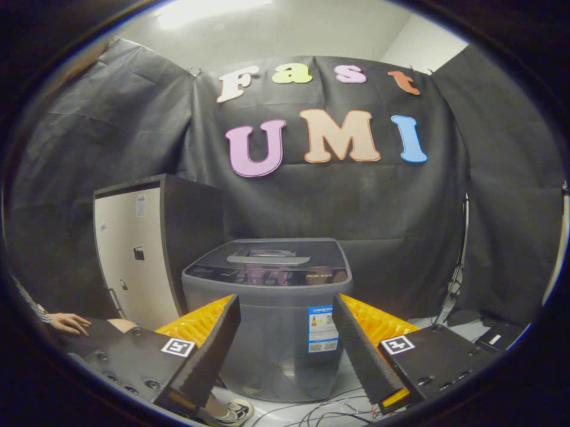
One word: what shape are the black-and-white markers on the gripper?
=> Square
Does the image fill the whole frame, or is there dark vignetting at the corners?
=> The corners are black, with a round fisheye-style view in the middle.
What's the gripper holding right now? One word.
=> Nothing
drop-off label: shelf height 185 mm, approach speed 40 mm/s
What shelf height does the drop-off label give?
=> The drop-off label gives a shelf height of 185 mm.
Please report the distance between the lens and the control strip near (268,276).
=> 14.7 inches
The spot at (351,238) nearer to the lens than the spot at (294,354)?
=> no
